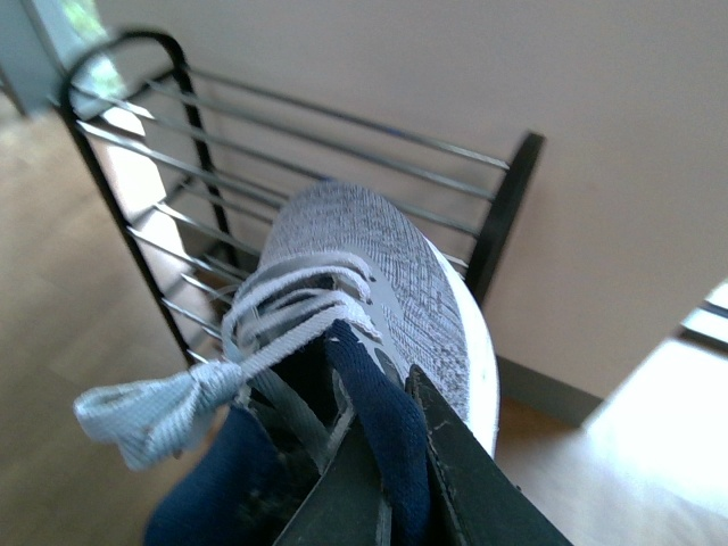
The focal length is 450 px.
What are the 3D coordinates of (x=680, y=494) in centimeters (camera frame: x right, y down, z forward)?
(53.6, 36.6, 76.1)

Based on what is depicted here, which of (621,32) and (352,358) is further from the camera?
(621,32)

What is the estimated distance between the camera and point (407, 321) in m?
0.14

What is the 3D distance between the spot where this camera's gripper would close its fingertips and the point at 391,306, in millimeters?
44

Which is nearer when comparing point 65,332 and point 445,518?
point 445,518

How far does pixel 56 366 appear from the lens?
907mm

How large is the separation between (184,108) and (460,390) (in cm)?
58.1

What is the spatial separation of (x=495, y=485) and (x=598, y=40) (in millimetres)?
436

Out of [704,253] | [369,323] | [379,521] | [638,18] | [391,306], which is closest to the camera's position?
[379,521]

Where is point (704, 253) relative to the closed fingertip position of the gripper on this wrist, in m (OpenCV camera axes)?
(0.349, -0.049, 0.370)

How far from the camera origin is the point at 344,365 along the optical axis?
0.278 feet

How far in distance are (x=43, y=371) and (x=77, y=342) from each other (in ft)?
0.26

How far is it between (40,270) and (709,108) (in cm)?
131.4

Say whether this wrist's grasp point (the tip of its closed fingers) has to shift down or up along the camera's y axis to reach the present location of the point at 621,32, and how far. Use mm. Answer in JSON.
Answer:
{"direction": "up", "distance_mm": 228}

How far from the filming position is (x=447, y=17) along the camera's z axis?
0.42 m

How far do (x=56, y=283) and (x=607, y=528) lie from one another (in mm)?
1243

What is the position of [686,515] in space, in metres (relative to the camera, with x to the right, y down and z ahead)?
(0.529, 0.390, 0.737)

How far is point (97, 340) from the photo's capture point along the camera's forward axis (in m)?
0.95

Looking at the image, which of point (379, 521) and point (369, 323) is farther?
point (369, 323)

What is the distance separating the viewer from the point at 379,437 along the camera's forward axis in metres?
0.07

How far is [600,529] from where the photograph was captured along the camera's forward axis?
72.3 cm

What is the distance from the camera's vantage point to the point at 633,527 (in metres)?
0.72

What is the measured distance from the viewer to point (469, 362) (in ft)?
0.47

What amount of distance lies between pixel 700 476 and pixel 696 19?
773 millimetres

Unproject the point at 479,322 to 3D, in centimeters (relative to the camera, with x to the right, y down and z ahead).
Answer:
(4.1, 1.6, 16.1)

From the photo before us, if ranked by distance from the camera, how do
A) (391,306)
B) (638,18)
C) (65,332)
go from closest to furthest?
(391,306), (638,18), (65,332)

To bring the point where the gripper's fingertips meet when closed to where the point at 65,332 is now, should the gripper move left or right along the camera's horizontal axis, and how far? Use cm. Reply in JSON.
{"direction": "left", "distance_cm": 65.2}
